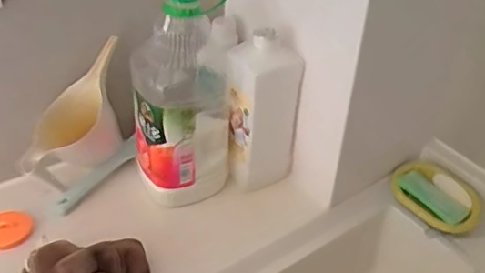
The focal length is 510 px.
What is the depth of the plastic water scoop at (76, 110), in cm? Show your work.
Edge pixels: (116, 36), (21, 171)
Actual size ≈ 21.2 cm
Size in pixels = √((116 − 21)² + (171 − 36)²) = 165 px
Depth = focal length × actual size / size in pixels = 510 × 21.2 / 165 = 65.5 cm
